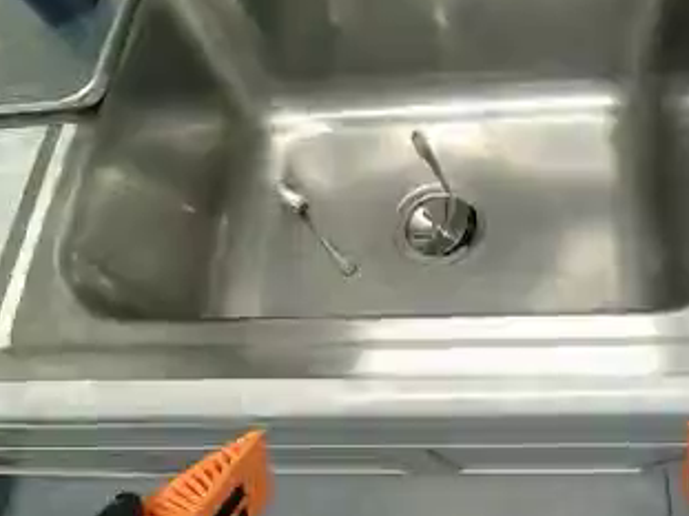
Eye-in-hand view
Input: Say the depth of the spot at pixel <109, 118>. I need it in inches. Number only.
Output: 21.5
Input: I need to know: is the spot at pixel <317, 131> over 64 inches from the camera? Yes or no?
Output: No.
Input: Order the spot at pixel <262, 189> and the spot at pixel <603, 127> by distance to the camera: which is closest?
Output: spot at pixel <603, 127>
